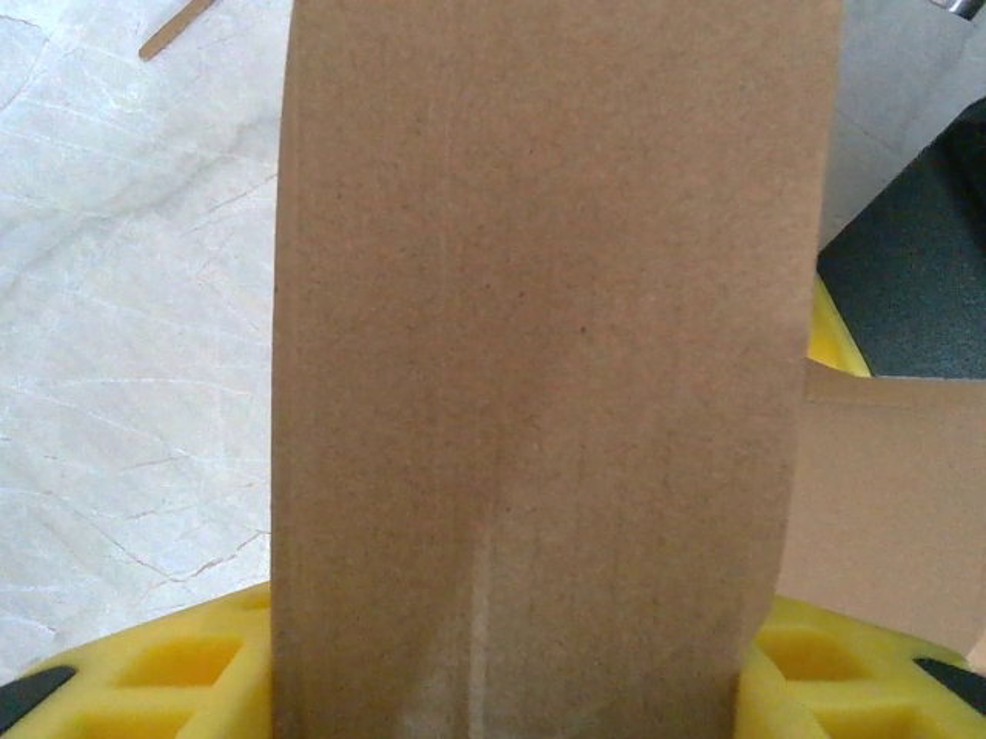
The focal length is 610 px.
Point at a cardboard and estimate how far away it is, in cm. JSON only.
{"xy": [549, 207], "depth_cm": 5.6}
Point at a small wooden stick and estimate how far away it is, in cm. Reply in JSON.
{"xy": [170, 31], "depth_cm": 19.4}
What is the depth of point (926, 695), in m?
0.057
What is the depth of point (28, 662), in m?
0.214
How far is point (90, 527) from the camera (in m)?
0.210
